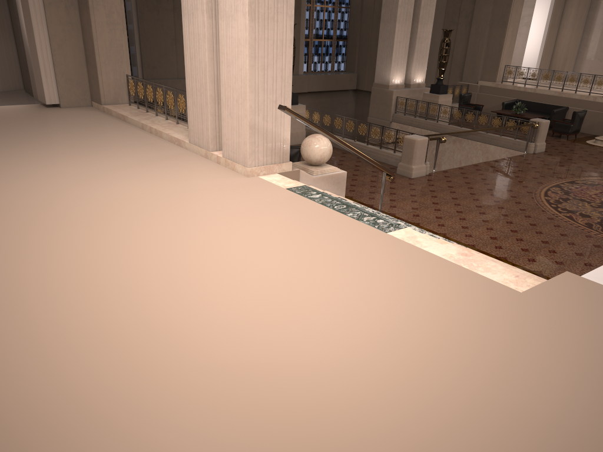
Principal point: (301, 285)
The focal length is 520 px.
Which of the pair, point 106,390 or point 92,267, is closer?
point 106,390

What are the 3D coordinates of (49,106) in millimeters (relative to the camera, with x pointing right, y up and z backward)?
(-5504, 3922, -11342)

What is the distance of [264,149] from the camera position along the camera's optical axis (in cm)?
708

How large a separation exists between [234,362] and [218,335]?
34 cm

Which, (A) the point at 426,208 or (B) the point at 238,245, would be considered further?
(A) the point at 426,208

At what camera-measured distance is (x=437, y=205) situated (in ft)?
31.0

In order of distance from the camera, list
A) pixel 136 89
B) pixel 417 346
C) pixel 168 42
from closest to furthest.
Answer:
pixel 417 346, pixel 136 89, pixel 168 42

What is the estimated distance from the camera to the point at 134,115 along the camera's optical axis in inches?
400

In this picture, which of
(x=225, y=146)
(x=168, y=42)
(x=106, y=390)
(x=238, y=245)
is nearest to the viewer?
(x=106, y=390)

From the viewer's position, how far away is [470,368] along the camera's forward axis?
337 centimetres

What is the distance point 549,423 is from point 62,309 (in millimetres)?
3328

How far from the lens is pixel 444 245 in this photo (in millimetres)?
5212

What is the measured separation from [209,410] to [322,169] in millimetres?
5734

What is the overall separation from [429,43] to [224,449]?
17614 millimetres

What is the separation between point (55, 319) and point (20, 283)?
0.72 metres

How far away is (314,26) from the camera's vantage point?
22700 millimetres

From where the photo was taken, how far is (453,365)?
3.40 metres

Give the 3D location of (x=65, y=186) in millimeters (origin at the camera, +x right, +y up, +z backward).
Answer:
(-2902, 1212, -6368)

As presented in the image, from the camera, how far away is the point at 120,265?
4.49 m

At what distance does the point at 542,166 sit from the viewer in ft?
40.9

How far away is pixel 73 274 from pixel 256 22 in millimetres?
3917

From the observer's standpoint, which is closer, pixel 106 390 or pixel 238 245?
pixel 106 390

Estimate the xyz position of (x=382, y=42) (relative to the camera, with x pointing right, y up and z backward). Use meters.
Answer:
(2.59, 7.76, -16.57)
